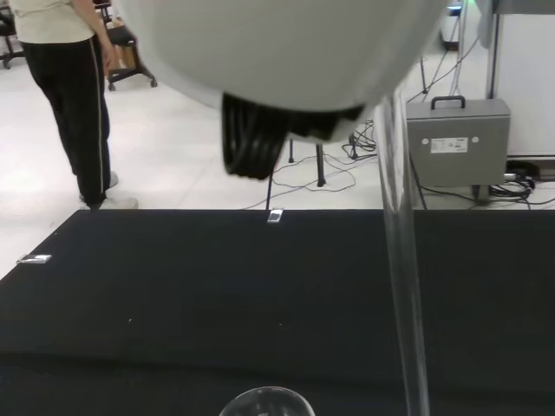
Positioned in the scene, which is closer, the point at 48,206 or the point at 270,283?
the point at 270,283

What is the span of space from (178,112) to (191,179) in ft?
4.056

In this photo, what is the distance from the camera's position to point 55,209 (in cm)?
264.0

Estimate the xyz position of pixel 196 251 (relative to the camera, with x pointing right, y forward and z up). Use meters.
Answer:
(-0.117, 0.740, -0.060)

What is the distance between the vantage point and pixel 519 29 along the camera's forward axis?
219.6cm

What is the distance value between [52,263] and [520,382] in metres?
0.606

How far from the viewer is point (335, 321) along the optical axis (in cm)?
58.4

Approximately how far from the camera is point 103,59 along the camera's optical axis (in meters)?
2.105

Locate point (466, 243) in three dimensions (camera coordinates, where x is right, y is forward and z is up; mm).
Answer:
(244, 695, -46)

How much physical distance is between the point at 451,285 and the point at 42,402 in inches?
17.87

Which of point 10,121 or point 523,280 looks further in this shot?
point 10,121

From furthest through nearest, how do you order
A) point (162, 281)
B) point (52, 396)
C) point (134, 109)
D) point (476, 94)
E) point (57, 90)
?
point (134, 109) → point (476, 94) → point (57, 90) → point (162, 281) → point (52, 396)

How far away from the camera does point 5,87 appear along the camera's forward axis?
5092mm

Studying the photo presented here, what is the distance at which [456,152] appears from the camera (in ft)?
7.219

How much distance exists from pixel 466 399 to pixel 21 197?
2.794 meters

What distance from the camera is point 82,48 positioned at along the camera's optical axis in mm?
2000

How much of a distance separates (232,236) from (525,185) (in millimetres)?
2018

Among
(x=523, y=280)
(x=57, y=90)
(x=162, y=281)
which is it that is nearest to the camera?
(x=523, y=280)

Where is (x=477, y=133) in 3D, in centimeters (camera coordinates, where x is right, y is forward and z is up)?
(79.3, 214.6, 30.6)

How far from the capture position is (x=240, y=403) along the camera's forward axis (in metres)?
0.377

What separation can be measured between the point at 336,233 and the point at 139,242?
11.36 inches

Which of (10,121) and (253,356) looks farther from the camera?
(10,121)

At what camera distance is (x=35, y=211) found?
2.632 meters
